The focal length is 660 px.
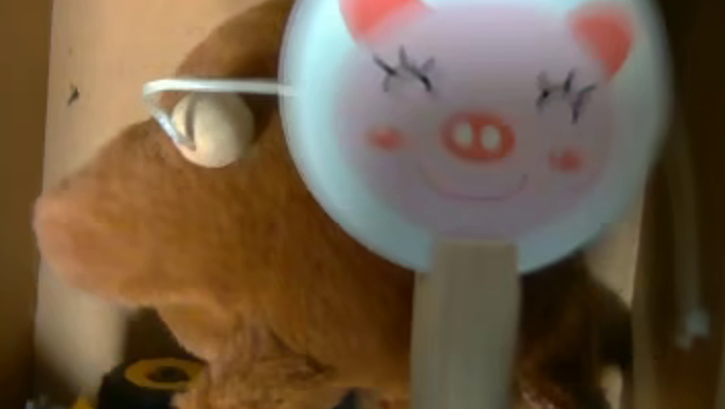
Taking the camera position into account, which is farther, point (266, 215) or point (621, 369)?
point (621, 369)

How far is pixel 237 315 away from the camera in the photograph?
10.8cm

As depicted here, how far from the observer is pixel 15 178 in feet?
0.68

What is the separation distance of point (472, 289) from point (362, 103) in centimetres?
2.7

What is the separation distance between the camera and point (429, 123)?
0.269 ft

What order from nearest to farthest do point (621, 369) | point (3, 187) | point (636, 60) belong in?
point (636, 60) → point (621, 369) → point (3, 187)

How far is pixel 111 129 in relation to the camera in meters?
0.21

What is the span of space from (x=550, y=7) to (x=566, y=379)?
65 mm

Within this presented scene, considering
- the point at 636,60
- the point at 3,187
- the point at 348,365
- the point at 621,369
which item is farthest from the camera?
the point at 3,187

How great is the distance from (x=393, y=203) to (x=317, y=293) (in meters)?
0.03

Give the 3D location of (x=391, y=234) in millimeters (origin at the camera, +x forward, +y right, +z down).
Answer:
(84, 4, 4)

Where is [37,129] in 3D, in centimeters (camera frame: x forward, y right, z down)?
(21.5, -9.6, -2.3)

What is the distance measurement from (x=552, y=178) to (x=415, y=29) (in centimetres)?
2.5

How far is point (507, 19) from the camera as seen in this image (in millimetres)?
79

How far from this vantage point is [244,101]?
10.8 cm

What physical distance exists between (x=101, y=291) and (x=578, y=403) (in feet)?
0.27

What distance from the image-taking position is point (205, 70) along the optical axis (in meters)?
0.11

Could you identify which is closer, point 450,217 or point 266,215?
point 450,217

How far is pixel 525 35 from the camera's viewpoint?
79 mm

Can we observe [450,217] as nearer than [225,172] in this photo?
Yes

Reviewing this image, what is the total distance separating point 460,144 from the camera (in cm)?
8.1

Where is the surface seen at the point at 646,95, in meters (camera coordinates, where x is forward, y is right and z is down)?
(0.078, 0.035, -0.014)

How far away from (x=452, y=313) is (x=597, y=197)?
23 millimetres
